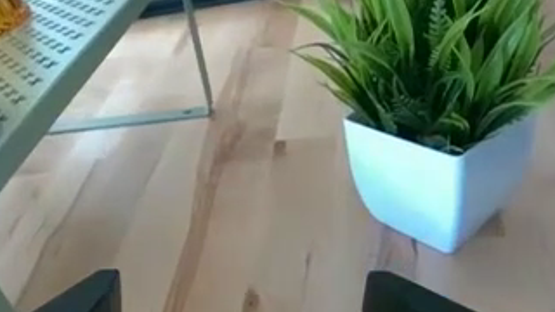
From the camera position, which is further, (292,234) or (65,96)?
(292,234)

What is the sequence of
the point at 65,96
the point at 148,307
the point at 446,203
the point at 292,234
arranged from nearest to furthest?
1. the point at 65,96
2. the point at 446,203
3. the point at 148,307
4. the point at 292,234

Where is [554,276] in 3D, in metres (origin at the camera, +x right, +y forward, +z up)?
(0.128, 0.279, -0.057)

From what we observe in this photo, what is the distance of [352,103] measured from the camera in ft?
0.916

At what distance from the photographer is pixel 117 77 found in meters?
0.572

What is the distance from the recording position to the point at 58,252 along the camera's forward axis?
13.79 inches

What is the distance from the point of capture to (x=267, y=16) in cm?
63.1

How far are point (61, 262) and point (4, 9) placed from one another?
0.157m

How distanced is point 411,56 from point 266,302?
14.0cm

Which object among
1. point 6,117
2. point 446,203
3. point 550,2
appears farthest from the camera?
point 550,2

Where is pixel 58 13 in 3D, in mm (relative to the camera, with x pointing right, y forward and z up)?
(-127, 317, 83)

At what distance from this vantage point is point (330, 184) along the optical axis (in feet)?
1.196

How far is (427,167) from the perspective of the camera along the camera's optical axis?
0.266 meters

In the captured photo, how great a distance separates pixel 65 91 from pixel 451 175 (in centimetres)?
17.2

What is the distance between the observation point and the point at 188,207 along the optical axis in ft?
1.208

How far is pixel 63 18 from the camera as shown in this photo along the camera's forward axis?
0.304 m

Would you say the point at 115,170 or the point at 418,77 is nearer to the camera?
the point at 418,77

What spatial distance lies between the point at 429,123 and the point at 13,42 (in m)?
0.213

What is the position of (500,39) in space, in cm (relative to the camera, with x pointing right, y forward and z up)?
(8.6, 24.0, 4.5)

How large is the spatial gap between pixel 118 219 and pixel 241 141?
11.2 centimetres

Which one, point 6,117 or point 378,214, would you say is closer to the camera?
point 6,117

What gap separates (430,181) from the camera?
0.893 feet

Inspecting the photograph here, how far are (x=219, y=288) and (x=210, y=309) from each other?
0.61 inches
